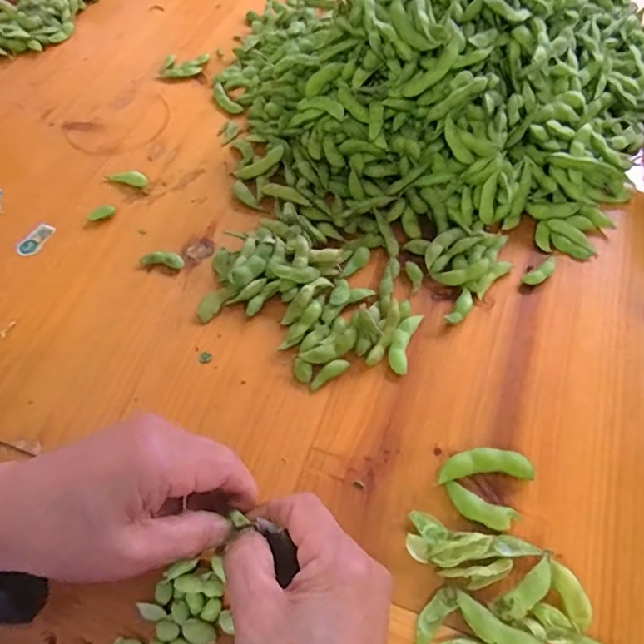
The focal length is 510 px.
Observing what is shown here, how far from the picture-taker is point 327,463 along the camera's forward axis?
0.329 metres

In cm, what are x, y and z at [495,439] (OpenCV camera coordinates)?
(11.4, 7.7, 33.5)

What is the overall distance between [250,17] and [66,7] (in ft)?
0.690

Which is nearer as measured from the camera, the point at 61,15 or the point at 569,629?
the point at 569,629

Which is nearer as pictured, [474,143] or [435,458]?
[435,458]

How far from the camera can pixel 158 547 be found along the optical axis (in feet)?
0.795

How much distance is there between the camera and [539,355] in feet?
1.197

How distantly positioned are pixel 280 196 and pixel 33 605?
12.84 inches

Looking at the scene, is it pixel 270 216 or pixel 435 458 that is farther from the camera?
pixel 270 216

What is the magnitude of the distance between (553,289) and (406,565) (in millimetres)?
231

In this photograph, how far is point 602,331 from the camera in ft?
1.224

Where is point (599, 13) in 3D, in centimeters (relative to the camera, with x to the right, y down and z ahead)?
(26.0, -28.9, 47.7)

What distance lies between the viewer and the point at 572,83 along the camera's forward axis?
42.8 centimetres

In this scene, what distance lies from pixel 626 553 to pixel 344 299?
0.236m

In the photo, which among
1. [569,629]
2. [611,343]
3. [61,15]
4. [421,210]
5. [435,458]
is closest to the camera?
[569,629]

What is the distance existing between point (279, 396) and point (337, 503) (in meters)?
0.081

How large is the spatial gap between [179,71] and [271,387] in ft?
1.229

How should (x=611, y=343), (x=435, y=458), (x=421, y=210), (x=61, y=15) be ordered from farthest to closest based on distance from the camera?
(x=61, y=15) → (x=421, y=210) → (x=611, y=343) → (x=435, y=458)

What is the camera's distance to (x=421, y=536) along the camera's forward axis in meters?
0.295

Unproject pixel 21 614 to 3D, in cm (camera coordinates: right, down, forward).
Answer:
(-16.2, 15.8, 27.5)

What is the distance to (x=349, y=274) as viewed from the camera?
1.304 ft

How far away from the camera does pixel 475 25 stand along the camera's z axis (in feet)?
1.334

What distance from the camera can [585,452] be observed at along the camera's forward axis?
0.329m
